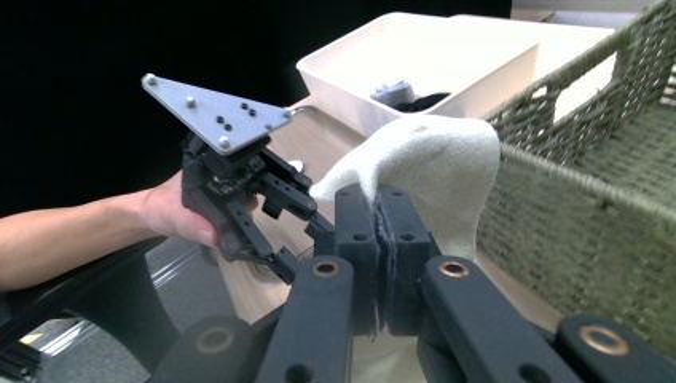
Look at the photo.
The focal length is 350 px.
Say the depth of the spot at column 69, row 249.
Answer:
14.4 in
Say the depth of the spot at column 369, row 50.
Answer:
22.8 in
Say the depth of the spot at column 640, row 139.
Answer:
12.5 in
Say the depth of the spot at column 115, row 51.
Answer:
38.4 in
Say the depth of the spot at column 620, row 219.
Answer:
6.3 in
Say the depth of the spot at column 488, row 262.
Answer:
11.0 in
